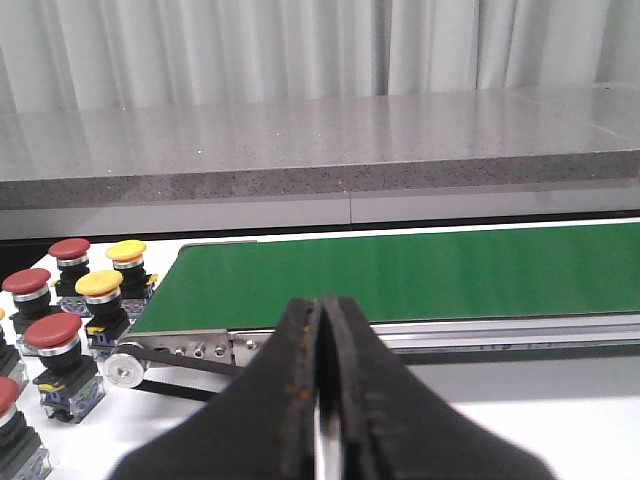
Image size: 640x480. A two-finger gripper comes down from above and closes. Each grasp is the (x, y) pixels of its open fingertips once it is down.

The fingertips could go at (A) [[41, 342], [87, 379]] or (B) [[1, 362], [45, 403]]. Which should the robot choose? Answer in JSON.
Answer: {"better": "A", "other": "slips"}

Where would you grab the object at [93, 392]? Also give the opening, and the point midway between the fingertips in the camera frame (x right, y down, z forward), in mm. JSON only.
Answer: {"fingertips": [[18, 377], [106, 344]], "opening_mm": 60, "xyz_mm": [-192, 107, 370]}

